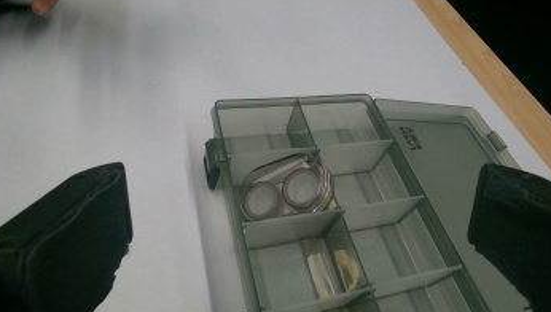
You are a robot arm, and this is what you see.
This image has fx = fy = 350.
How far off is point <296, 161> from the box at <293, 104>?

0.057 m

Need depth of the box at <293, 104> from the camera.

0.269 m

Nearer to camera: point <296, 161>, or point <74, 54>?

Point <296, 161>

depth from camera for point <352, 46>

0.396 m

